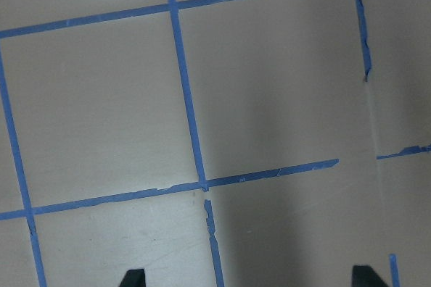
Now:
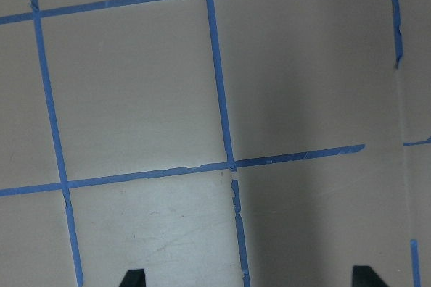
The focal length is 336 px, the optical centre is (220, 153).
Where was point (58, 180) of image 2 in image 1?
[21, 207]
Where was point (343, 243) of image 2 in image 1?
[321, 261]
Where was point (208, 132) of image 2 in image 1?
[178, 151]
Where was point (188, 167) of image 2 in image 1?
[158, 189]
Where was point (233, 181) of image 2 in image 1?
[206, 201]
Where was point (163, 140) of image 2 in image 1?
[132, 162]
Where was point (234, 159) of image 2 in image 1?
[206, 178]
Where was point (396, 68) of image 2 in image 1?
[366, 81]
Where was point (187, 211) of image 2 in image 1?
[159, 234]
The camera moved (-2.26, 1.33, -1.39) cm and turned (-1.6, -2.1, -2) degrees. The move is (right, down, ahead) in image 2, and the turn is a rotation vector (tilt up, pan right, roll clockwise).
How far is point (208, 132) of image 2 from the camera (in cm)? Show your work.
In image 1: (178, 151)
Lens distortion: small
With the camera's turn undone = (178, 151) rotated by (1.6, 2.1, 2) degrees = (191, 140)
Parallax in x = 191 - 208 = -17 px
Pixels from centre = 191 - 220 = -29 px
Depth = (focal length · move right - pixels from centre · move ahead) / parallax = (336 · (-2.26) - (-29) · (-1.39)) / (-17) = (-759.36 - 40.31) / (-17) = -799.67 / (-17) = 47.0 cm
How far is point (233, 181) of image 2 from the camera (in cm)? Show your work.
In image 1: (206, 201)
Lens distortion: small
With the camera's turn undone = (206, 201) rotated by (1.6, 2.1, 2) degrees = (217, 191)
Parallax in x = 217 - 233 = -16 px
Pixels from centre = 217 - 220 = -3 px
Depth = (focal length · move right - pixels from centre · move ahead) / parallax = (336 · (-2.26) - (-3) · (-1.39)) / (-16) = (-759.36 - 4.17) / (-16) = -763.53 / (-16) = 47.7 cm
